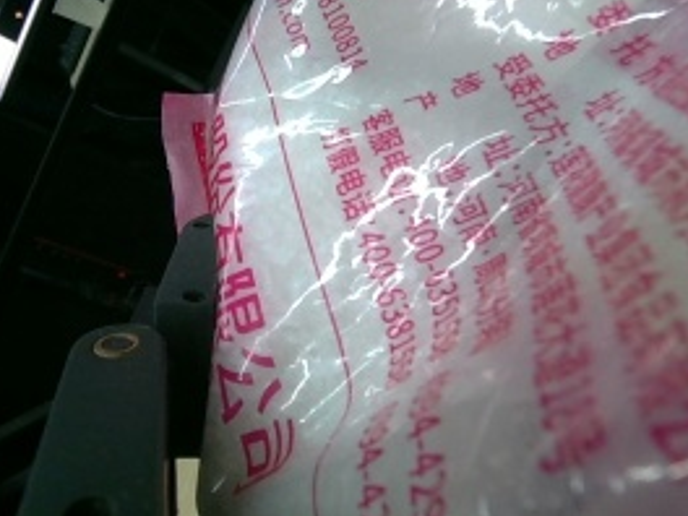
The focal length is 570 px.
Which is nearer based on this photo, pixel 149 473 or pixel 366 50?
pixel 149 473

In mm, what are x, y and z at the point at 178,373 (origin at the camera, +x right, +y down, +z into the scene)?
(-25, 17, 83)

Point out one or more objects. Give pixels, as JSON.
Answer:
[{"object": "bag", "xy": [543, 269]}]

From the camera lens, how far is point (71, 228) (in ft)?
5.714

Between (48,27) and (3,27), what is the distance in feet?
0.410

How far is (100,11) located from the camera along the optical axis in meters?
1.235

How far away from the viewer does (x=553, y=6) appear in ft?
0.272

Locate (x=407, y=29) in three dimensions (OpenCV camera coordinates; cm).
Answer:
(1.0, -3.6, 9.1)

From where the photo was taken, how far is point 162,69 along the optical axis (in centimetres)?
156.2

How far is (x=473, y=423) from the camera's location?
6.2 cm

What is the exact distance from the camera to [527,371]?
63 mm

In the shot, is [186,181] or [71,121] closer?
[186,181]

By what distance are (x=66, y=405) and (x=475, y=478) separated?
45 millimetres

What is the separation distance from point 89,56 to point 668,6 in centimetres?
122.1

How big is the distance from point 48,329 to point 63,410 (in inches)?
63.75

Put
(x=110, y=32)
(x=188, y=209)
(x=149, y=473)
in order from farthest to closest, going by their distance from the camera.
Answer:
(x=110, y=32)
(x=188, y=209)
(x=149, y=473)

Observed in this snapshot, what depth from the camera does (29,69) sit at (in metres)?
1.605

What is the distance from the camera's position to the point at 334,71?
95mm
